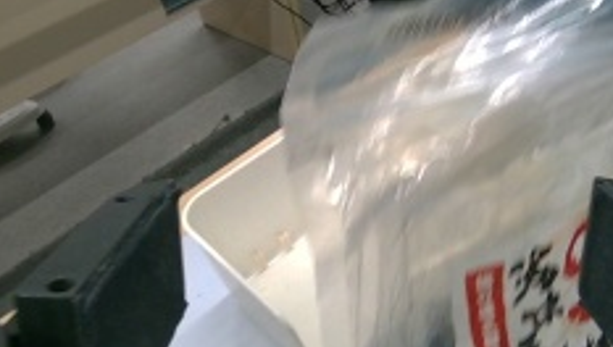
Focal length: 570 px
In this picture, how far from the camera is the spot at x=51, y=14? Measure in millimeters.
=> 1317mm
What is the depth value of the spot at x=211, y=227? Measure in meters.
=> 0.394m
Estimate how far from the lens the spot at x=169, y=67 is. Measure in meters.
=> 1.987m
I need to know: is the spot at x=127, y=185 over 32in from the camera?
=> yes
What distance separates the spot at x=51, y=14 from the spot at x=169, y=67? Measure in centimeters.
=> 67.9cm
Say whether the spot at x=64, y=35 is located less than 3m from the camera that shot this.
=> yes
